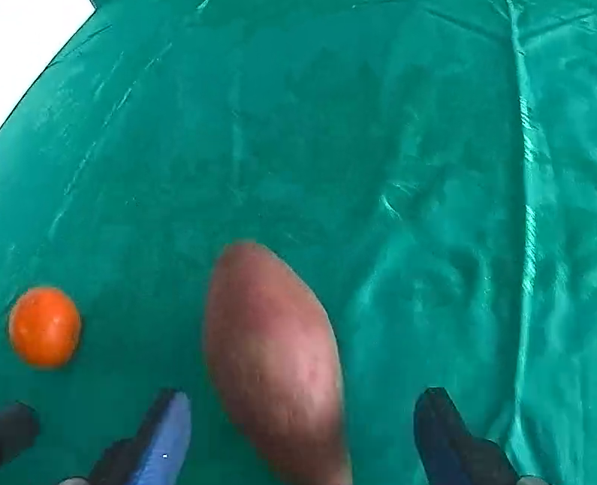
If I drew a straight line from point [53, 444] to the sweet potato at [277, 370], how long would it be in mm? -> 112
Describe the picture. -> A reddish-brown sweet potato and a small round orange fruit lie on a wrinkled, shiny sheet, with dark gripper fingers at the bottom edge.
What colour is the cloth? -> The cloth is green.
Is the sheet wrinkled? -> Yes, the sheet has visible creases and wrinkles.
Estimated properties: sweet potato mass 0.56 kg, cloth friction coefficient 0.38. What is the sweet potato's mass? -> 0.56 kg
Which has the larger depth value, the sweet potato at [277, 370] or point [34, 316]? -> point [34, 316]
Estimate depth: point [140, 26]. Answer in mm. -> 357
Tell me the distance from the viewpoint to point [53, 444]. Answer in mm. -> 153
